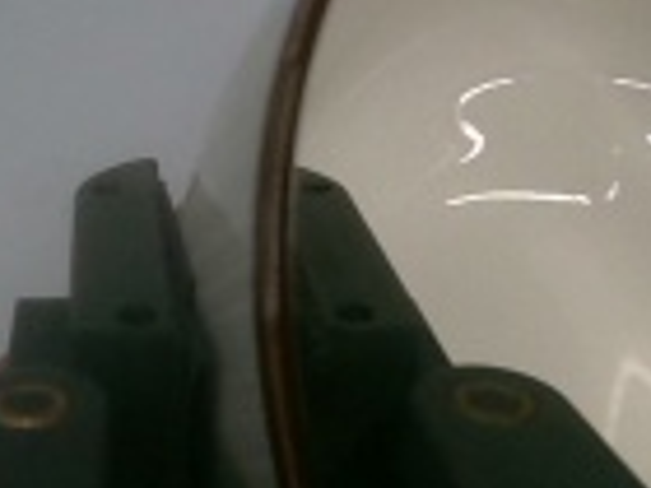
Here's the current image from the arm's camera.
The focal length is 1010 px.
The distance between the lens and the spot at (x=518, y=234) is 13.1 cm.
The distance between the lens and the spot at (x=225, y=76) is 15.4 cm.
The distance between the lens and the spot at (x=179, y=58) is 15.2 cm.
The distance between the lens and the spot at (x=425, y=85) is 11.8 cm.
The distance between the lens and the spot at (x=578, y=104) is 12.9 cm.
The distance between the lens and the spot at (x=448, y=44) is 11.7 cm.
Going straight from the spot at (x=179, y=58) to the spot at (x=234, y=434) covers 9.2 cm.
